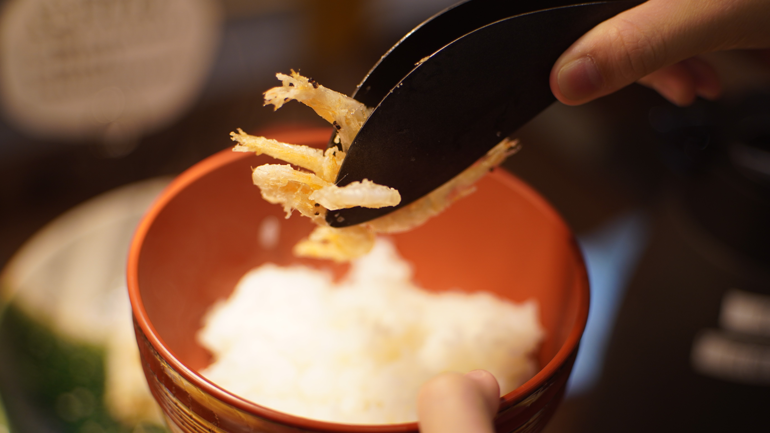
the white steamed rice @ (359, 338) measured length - 86 mm
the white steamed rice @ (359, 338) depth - 165 mm
